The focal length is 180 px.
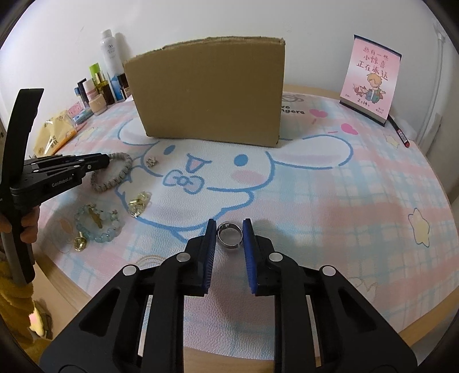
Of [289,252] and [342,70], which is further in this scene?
[342,70]

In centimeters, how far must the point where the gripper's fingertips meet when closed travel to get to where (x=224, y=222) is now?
0.7

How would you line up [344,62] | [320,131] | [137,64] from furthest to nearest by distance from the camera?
1. [344,62]
2. [320,131]
3. [137,64]

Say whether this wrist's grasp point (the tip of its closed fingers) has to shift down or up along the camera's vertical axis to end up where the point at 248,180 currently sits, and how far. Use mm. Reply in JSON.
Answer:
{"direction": "up", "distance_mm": 38}

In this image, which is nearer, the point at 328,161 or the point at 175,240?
the point at 175,240

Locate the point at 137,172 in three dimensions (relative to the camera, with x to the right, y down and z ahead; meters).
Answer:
(-0.105, -0.010, 0.186)

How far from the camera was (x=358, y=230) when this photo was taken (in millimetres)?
117

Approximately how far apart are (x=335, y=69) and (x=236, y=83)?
0.347 m

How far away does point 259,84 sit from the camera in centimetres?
14.0

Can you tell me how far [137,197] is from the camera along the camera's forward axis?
161 millimetres

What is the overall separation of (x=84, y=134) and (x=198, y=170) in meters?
0.330

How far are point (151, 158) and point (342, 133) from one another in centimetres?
25.6

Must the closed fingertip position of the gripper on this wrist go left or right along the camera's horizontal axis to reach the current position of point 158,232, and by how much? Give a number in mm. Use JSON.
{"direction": "left", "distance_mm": 60}

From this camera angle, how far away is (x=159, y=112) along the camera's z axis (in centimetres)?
18.8

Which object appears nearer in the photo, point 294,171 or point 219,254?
point 219,254

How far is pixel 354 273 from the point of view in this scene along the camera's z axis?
9.5 cm

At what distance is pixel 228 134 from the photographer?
19.3 cm

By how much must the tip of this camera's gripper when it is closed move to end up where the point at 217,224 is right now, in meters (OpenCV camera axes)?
(-0.010, -0.003, 0.008)

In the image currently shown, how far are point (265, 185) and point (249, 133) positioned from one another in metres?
0.062

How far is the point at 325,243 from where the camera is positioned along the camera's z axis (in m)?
0.116

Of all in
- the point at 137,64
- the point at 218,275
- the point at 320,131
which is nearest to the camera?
the point at 218,275

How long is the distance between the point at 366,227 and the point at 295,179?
0.275ft

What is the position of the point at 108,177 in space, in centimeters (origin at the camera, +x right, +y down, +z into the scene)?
(-15.0, -0.5, 18.5)

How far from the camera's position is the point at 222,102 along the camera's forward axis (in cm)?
16.3

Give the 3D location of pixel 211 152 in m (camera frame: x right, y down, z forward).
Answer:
(-0.020, -0.033, 0.195)

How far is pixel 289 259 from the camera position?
76mm

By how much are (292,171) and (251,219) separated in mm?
67
